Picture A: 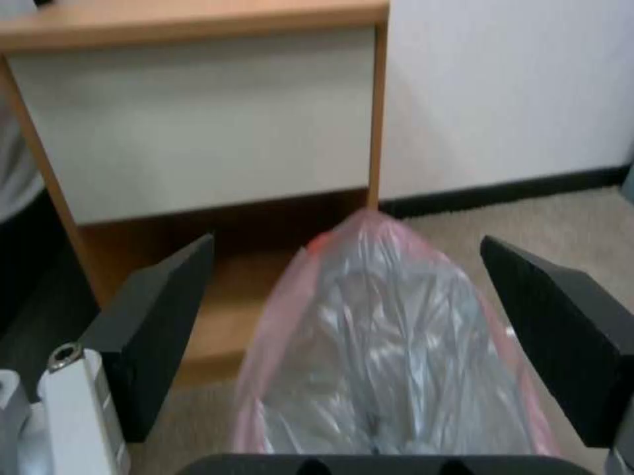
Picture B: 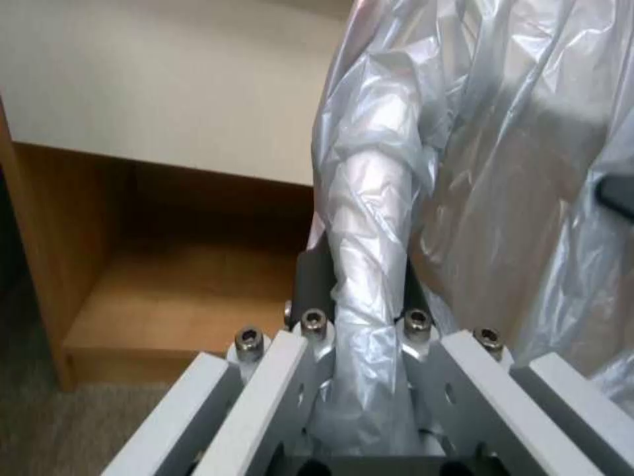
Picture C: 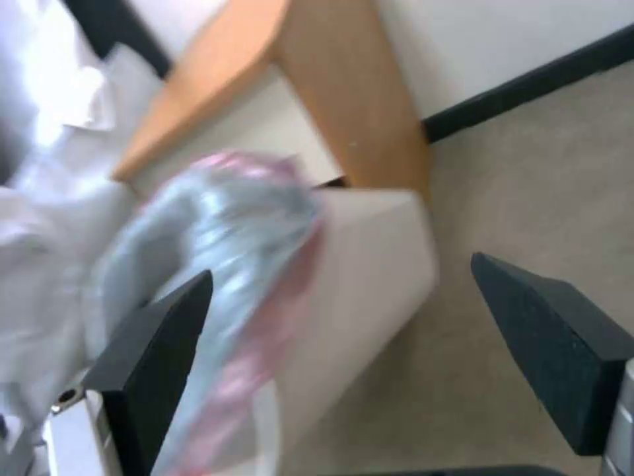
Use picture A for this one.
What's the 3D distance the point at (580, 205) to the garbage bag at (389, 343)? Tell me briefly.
36.6 inches
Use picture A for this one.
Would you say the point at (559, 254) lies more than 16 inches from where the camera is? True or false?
true
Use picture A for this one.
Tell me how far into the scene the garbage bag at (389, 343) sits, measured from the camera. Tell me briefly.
9.7 inches.
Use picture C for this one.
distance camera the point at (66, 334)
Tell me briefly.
Maybe 18.7 inches.
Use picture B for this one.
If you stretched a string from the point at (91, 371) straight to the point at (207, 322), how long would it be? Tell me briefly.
roughly 6.2 inches
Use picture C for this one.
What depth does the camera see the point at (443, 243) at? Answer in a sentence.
The point at (443, 243) sits about 24.5 inches away.
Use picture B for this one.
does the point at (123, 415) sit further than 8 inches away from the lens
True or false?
true
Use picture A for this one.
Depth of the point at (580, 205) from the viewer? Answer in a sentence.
I'd say 34.5 inches.
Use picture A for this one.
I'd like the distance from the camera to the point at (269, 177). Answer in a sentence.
Its depth is about 15.3 inches.
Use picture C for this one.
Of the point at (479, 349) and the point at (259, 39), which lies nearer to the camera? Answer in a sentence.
The point at (259, 39) is nearer the lens.
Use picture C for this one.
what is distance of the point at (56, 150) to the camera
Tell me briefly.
Roughly 22.1 inches.
